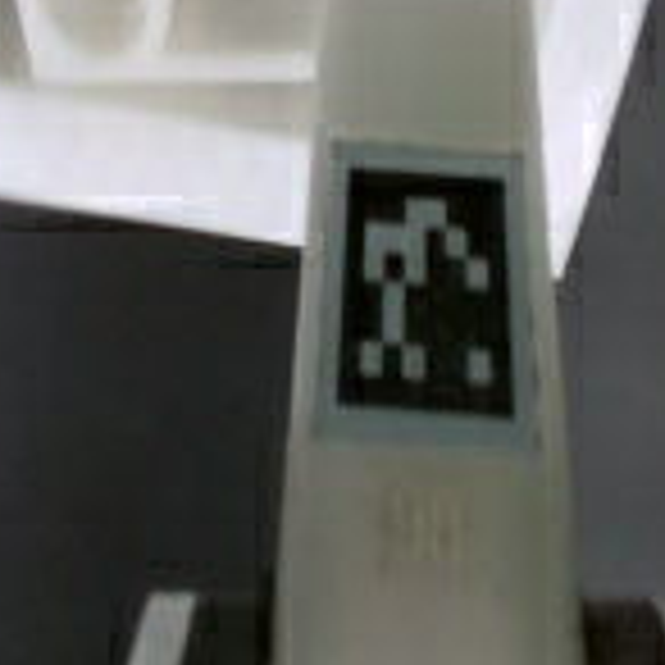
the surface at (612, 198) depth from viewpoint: 21.6 cm
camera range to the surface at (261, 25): 17.1 cm
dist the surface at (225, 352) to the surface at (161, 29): 9.6 cm
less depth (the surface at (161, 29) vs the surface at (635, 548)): the surface at (161, 29)
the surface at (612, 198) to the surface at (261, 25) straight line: 11.4 cm
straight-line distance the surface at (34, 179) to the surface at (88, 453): 10.7 cm
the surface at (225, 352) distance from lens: 24.8 cm
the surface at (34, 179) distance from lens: 17.6 cm
